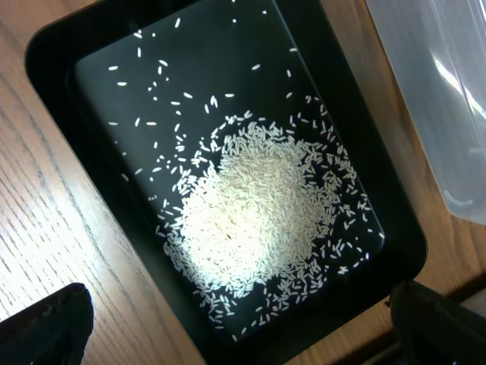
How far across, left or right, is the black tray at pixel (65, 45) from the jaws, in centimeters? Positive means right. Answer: -11.1
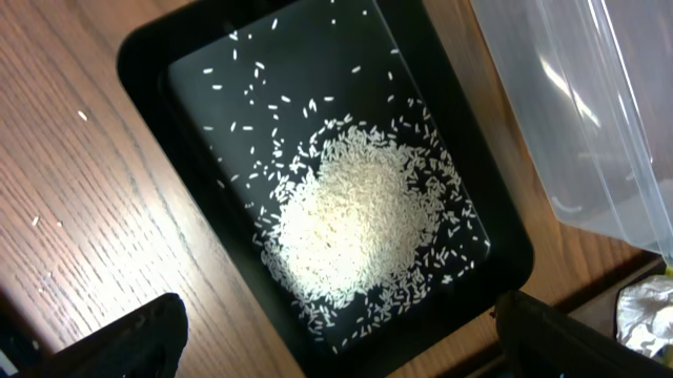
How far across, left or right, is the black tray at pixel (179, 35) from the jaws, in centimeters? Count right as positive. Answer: -9.8
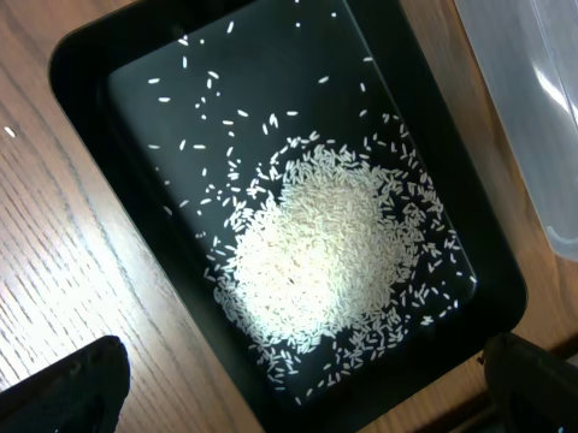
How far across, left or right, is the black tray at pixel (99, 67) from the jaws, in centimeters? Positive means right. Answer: -11.4
